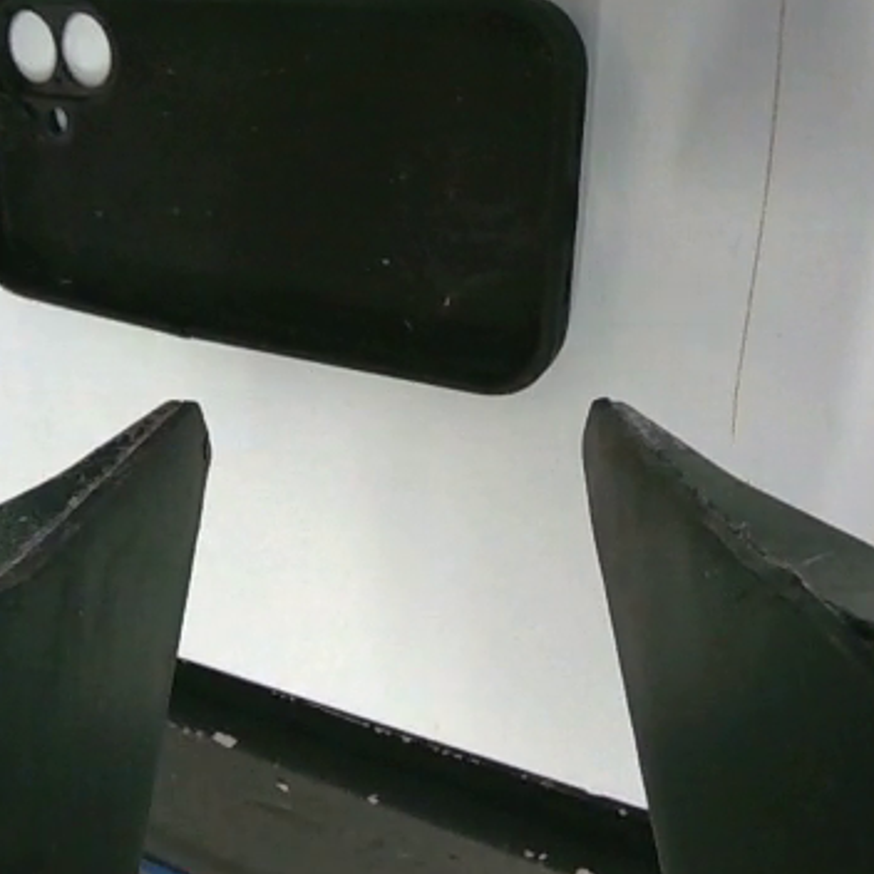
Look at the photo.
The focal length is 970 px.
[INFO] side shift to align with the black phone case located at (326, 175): left: 1.2 cm
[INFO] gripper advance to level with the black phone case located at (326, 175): 6.5 cm
